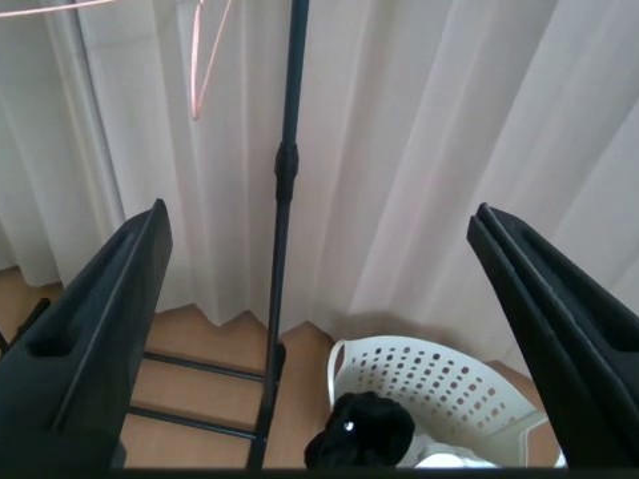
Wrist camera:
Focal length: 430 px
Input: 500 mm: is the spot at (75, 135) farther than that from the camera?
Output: Yes.
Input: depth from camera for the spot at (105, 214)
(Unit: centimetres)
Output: 106.0 cm.
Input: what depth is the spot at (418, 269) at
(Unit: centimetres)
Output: 114.2 cm.
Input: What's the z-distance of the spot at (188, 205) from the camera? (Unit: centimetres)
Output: 106.2 cm.
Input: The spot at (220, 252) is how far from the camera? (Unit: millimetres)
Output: 1147 mm.
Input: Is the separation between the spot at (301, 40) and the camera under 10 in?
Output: No.
